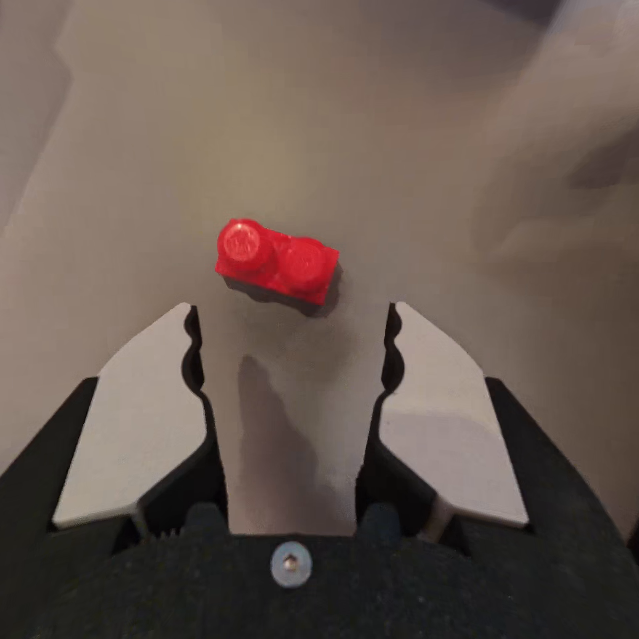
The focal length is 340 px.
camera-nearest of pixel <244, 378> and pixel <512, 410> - Pixel <512, 410>.
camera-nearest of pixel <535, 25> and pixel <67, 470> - Pixel <67, 470>.
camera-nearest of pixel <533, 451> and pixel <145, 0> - Pixel <533, 451>.
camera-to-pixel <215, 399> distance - 199 mm.
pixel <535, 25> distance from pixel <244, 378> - 270 mm.
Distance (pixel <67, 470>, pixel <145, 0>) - 272 mm.
